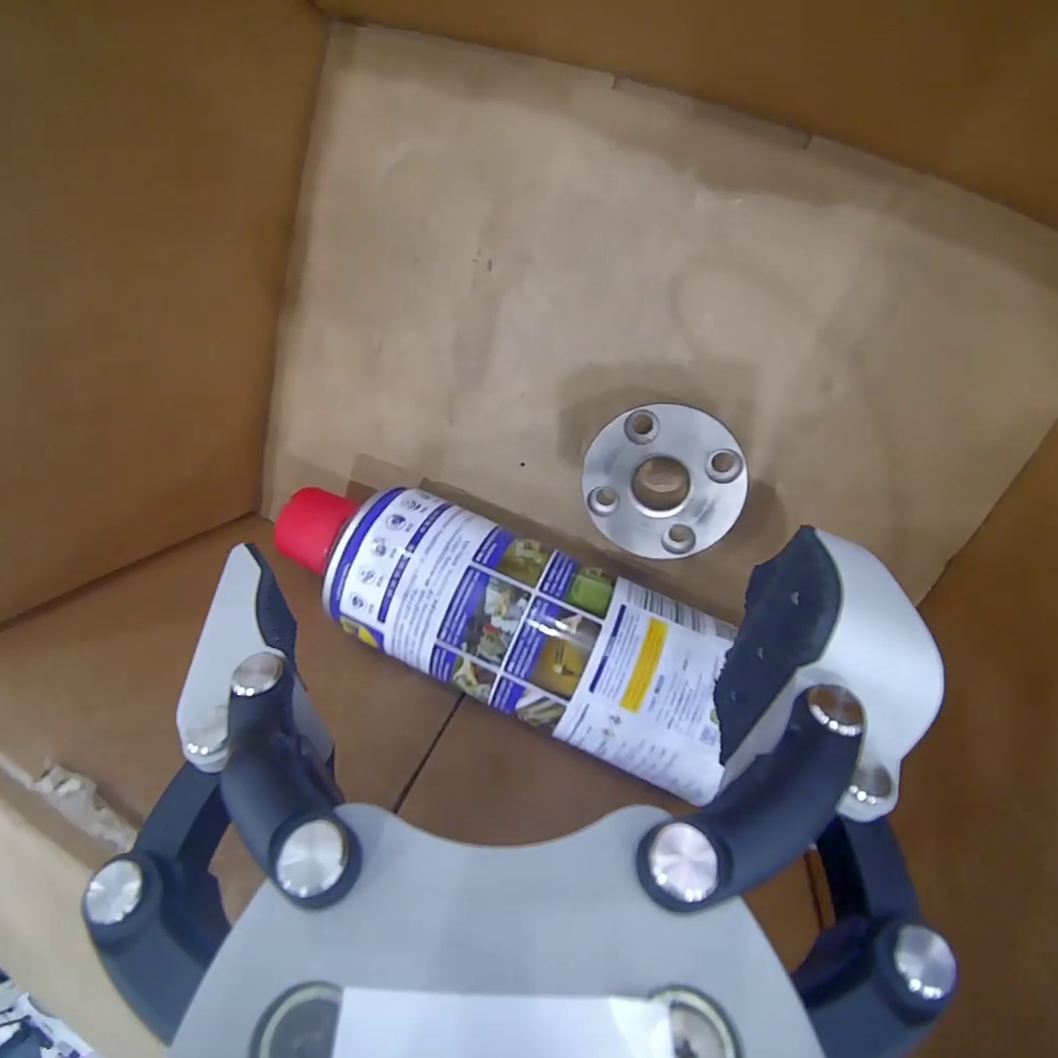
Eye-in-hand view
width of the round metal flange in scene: 0.06 m.
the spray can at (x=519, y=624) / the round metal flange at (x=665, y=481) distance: 0.07 m.
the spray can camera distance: 0.16 m.
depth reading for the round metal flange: 0.17 m.
